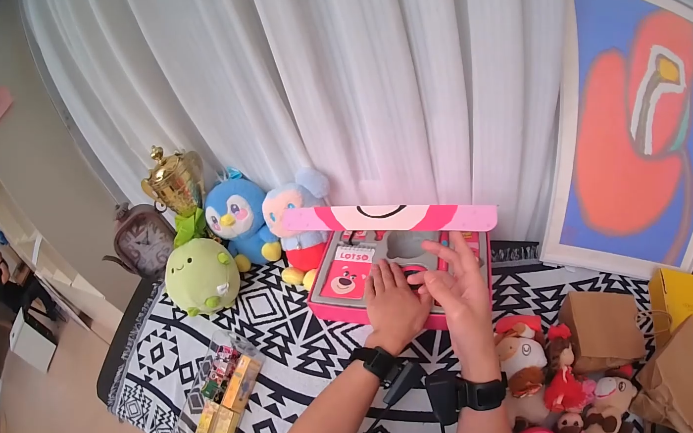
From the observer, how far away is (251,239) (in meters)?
0.650

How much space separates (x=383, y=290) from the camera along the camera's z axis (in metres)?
0.473

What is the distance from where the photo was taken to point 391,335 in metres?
0.386

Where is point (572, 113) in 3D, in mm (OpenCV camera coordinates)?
(364, -190, 381)

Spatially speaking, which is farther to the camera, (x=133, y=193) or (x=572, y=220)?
(x=133, y=193)

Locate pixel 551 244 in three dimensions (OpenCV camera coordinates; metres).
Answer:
(0.384, 0.041, 0.476)

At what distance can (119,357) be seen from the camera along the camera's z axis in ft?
2.020

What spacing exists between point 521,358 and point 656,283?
0.349 m

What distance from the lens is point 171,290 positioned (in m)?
0.574

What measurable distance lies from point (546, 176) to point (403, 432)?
1.629 feet

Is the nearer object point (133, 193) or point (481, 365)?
point (481, 365)

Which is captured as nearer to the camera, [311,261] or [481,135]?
[481,135]

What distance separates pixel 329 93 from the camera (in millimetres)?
465

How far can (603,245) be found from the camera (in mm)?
425

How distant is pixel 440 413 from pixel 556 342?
7.56 inches

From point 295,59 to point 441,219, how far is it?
1.045 feet

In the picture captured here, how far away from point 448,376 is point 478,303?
90 mm

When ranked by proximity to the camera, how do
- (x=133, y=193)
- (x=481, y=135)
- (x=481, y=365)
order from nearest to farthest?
(x=481, y=365) < (x=481, y=135) < (x=133, y=193)

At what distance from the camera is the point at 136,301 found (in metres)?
0.741

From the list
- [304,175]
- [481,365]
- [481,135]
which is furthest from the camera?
[304,175]

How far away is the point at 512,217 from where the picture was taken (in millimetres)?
524

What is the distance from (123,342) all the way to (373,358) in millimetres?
769

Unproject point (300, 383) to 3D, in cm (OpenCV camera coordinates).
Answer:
(-8.7, 28.7, 46.9)
